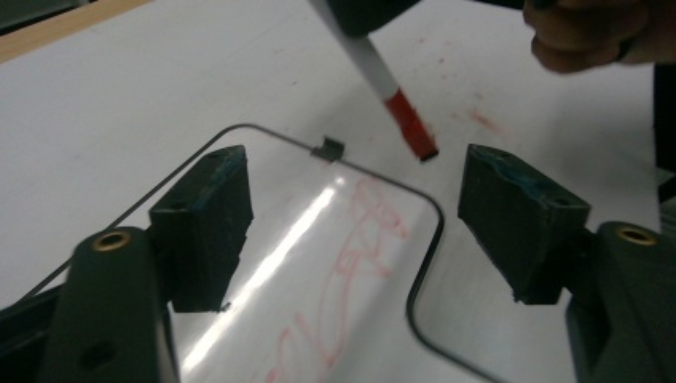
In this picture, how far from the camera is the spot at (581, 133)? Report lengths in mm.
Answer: roughly 262 mm
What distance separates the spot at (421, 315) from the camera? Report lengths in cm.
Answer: roughly 16.7 cm
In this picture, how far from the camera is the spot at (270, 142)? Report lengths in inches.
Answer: roughly 9.5 in
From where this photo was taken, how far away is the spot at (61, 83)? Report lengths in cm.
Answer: roughly 28.0 cm
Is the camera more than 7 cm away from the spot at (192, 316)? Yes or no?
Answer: yes
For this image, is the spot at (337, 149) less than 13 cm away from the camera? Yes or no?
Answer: no
